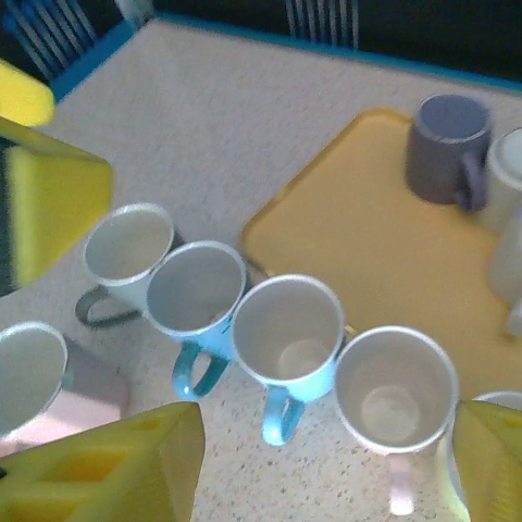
**Question:** If a cursor moved straight across the picture from left to right, would it pass the handle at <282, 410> before the purple mug at <451, 127>?
**Answer:** yes

**Question:** Sweeping a ruler's edge bottom-to-top across the picture, which object does it meet first, the pale mug at <396, 380> or the purple mug at <451, 127>?
**Answer:** the pale mug

**Question:** Of the two sideways gaps around the tray at <402, 260>, is the gap to the left border the smaller one?
**Answer:** no

**Question:** After the pale mug at <396, 380> and the handle trade places, the handle ends up on which side of where it started in the image, right or left?
**Answer:** right

